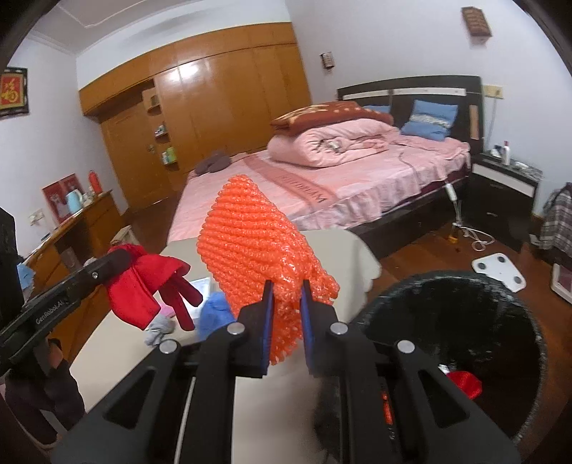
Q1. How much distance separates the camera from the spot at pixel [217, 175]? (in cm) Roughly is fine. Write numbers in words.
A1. One hundred sixty-two centimetres.

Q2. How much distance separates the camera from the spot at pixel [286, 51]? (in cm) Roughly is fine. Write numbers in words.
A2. Two hundred fifty-five centimetres.

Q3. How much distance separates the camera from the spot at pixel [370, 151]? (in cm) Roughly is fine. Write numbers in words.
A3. One hundred nineteen centimetres.

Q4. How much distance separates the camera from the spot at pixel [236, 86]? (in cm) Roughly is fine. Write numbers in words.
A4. Two hundred sixty-three centimetres.

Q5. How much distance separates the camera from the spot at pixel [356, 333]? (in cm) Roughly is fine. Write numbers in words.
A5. Seven centimetres.

